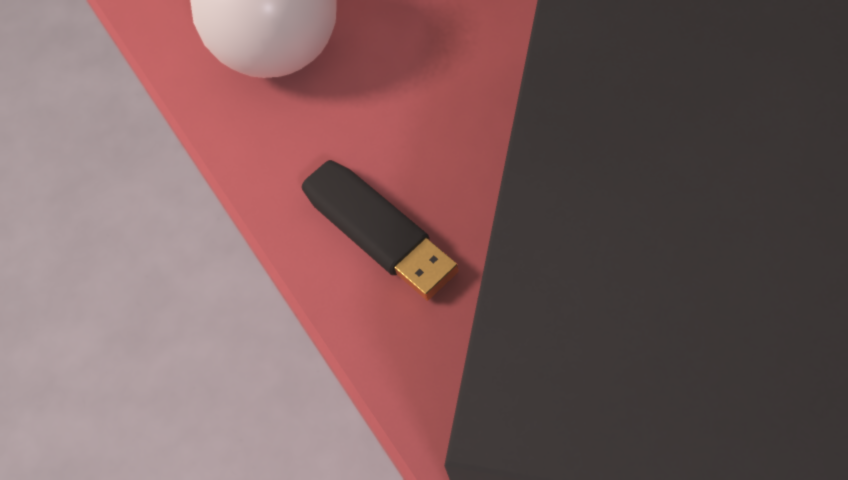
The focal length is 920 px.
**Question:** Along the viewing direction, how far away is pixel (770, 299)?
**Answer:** 16.9 cm

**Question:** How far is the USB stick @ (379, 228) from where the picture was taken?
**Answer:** 24.8 cm

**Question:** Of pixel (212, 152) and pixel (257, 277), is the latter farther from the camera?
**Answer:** yes

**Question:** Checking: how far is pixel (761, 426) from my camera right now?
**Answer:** 15.8 cm

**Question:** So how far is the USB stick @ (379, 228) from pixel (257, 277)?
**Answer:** 76.6 cm

